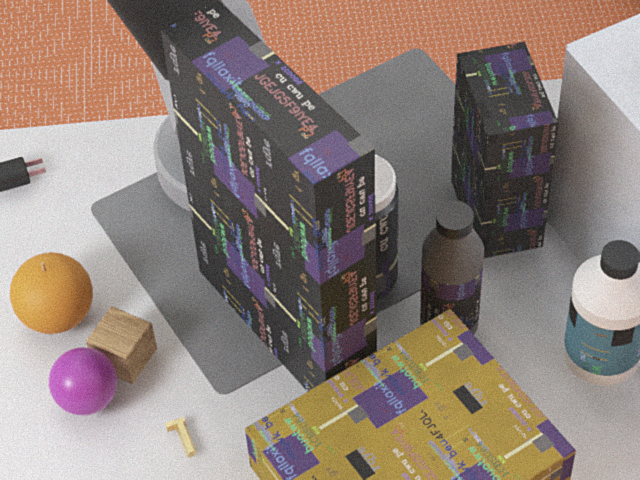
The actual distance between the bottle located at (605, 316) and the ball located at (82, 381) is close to forty-three centimetres.
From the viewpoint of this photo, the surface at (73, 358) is one hundred twenty-nine centimetres away.
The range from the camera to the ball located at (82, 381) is one hundred twenty-nine centimetres.
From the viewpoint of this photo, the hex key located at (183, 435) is one hundred thirty centimetres away.
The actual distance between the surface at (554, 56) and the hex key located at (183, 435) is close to one hundred seventy centimetres.
